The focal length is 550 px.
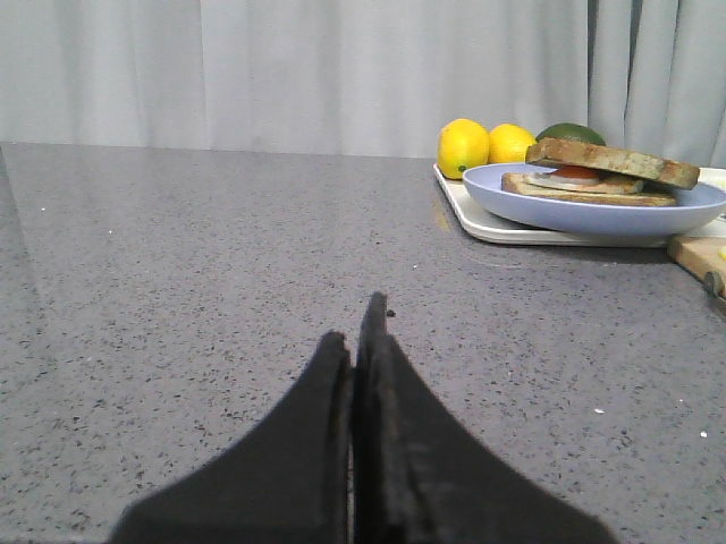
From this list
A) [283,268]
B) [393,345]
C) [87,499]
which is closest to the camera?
[393,345]

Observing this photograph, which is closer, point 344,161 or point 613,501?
point 613,501

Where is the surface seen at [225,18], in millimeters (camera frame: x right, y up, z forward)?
(-175, 289, 708)

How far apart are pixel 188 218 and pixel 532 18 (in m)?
0.503

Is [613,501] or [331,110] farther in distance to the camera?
[331,110]

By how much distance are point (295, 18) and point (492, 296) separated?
0.499 meters

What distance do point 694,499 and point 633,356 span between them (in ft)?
0.337

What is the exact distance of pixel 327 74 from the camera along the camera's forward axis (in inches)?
29.06

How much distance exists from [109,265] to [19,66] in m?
0.496

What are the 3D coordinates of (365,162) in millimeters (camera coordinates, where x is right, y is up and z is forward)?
(3, 113, 744)

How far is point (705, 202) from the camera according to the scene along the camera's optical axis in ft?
1.616

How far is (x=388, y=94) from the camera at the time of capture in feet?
2.456

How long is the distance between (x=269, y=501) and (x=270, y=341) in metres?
0.255

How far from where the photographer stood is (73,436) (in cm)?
23.4

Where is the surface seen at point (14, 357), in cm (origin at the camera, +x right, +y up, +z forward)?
(-17.9, -5.7, 28.7)

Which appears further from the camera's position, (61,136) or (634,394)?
(61,136)

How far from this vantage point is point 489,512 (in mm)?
60

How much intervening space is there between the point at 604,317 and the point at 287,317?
19.7 centimetres

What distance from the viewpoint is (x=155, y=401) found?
0.845ft

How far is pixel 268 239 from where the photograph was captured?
0.460 meters

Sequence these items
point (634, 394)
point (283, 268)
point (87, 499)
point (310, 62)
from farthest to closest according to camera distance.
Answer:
point (310, 62)
point (283, 268)
point (634, 394)
point (87, 499)

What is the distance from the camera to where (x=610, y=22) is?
0.711 metres

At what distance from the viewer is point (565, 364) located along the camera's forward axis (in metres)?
0.299
